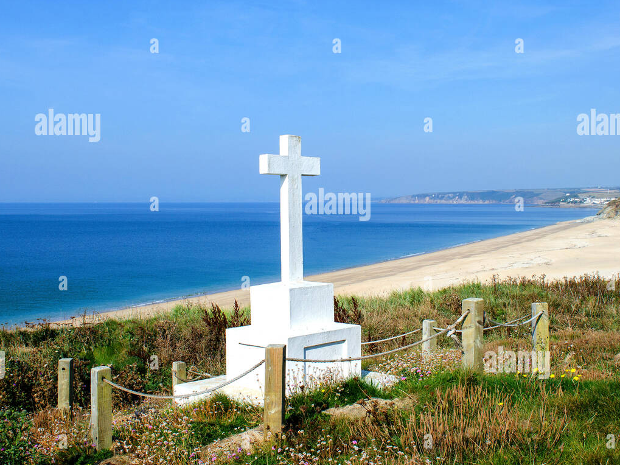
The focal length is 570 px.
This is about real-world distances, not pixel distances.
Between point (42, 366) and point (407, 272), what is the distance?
2355 centimetres

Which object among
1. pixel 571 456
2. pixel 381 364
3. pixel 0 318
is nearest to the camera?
pixel 571 456

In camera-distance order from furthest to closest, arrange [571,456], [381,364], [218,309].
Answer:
1. [218,309]
2. [381,364]
3. [571,456]

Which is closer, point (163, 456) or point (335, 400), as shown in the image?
point (163, 456)

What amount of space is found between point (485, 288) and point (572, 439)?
11.6 metres

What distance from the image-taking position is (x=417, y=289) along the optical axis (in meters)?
17.4

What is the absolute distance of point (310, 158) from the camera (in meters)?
6.93

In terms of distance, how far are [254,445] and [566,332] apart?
25.2 ft

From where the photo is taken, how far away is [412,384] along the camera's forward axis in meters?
5.68

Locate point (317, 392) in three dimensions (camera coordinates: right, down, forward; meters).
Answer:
(0.08, 1.62, 5.80)

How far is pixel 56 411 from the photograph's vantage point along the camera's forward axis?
22.7 ft

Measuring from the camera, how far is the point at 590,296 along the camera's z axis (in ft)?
43.0

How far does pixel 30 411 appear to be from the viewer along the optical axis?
757 centimetres

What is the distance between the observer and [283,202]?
6722 mm

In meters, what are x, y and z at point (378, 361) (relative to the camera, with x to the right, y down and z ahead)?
(1.02, 1.90, 8.41)

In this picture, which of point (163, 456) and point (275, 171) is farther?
point (275, 171)

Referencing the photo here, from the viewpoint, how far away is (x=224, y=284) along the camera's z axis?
32.5 meters

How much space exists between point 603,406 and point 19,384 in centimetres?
714

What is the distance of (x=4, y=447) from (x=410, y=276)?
25211mm

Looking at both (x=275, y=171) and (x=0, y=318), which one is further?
(x=0, y=318)

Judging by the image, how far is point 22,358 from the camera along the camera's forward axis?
9.03 metres

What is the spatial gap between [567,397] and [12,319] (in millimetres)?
22871

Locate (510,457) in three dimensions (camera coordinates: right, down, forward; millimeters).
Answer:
(1468, 1649, 4123)
